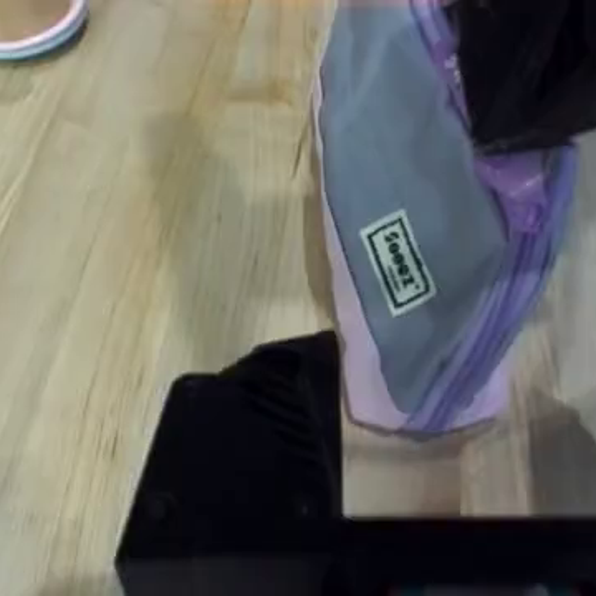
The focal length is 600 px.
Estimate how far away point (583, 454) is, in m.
0.260
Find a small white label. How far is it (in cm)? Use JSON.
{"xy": [404, 278], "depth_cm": 23.7}
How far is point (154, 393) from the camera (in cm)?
26.3
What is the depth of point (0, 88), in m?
0.338
